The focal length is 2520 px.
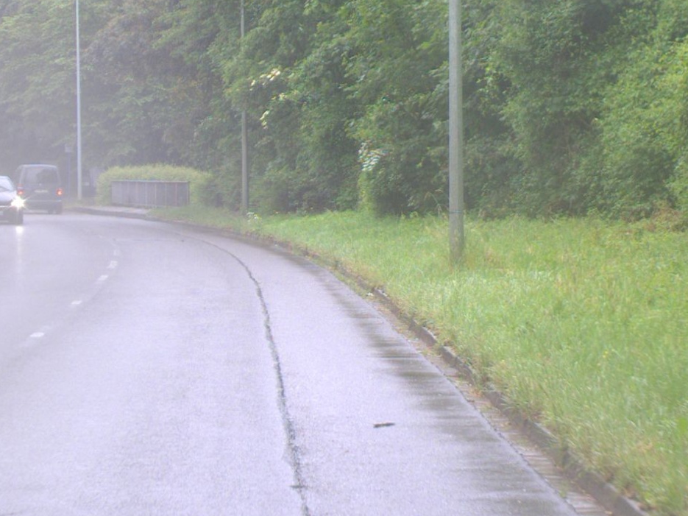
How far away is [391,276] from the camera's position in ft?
104

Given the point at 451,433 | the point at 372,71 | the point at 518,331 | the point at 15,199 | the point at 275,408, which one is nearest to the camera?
the point at 451,433

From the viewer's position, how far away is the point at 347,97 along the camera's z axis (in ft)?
197

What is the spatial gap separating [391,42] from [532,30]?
52.4 ft

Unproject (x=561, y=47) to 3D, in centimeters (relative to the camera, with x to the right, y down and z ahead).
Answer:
(355, -341, 4113)

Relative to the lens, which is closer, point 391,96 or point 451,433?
point 451,433

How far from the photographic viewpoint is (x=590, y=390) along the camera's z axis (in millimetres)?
14401

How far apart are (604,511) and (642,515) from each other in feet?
2.22

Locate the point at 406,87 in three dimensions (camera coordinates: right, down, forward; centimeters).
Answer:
(123, -332, 4964)

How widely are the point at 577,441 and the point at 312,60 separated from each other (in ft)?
164

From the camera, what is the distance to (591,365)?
15.5 metres

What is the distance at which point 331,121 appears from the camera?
199 feet

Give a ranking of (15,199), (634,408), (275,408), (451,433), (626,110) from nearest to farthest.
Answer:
1. (634,408)
2. (451,433)
3. (275,408)
4. (626,110)
5. (15,199)

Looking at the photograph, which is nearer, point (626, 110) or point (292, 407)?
point (292, 407)

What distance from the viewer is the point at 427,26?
1934 inches

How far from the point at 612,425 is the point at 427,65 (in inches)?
1474

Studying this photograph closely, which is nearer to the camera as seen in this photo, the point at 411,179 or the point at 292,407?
the point at 292,407

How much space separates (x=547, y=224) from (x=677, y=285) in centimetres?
1572

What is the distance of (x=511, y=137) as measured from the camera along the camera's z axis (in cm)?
4488

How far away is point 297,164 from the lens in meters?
64.8

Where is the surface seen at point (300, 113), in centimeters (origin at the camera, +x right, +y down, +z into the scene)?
(-115, -378, 6643)

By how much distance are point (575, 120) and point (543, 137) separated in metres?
3.05

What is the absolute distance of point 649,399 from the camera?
516 inches
